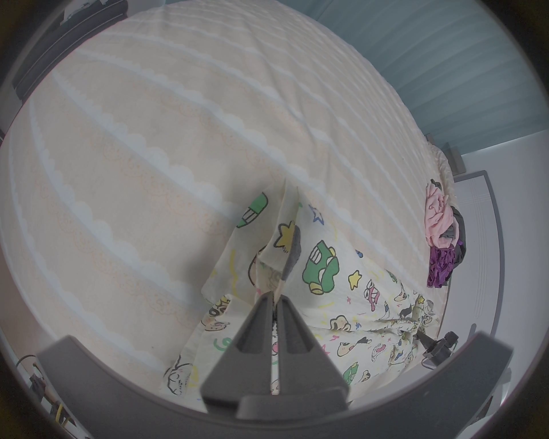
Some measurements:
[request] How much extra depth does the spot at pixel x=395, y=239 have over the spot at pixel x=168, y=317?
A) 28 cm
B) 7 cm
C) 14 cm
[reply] C
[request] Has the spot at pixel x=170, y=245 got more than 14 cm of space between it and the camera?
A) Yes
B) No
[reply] B
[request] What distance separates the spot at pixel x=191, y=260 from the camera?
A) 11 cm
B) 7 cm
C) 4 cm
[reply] A
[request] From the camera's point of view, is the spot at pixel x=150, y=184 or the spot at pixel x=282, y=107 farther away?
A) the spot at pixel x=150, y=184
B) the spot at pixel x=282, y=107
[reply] B
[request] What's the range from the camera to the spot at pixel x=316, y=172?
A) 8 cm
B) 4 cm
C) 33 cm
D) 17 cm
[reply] D
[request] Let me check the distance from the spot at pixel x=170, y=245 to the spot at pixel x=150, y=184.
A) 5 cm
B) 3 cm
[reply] A
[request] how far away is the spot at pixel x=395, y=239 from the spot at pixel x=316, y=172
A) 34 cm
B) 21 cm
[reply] B
